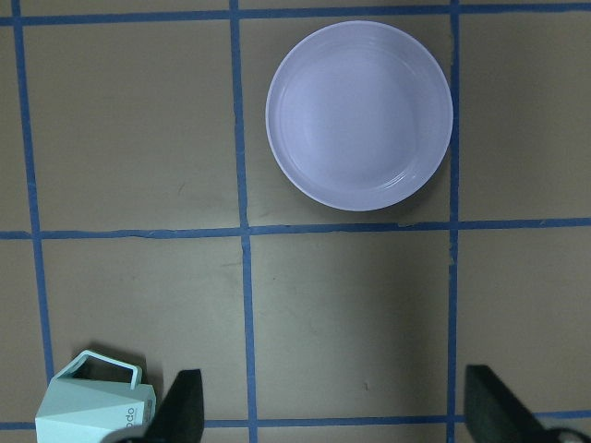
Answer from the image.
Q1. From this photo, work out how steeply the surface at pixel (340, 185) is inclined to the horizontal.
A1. about 20 deg

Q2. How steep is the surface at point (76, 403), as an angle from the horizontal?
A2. about 54 deg

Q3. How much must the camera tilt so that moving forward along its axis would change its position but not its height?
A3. about 84 deg

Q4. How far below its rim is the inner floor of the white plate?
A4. about 1.9 centimetres

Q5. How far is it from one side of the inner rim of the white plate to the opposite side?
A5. about 19.1 centimetres

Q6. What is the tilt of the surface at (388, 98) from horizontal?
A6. about 2 deg

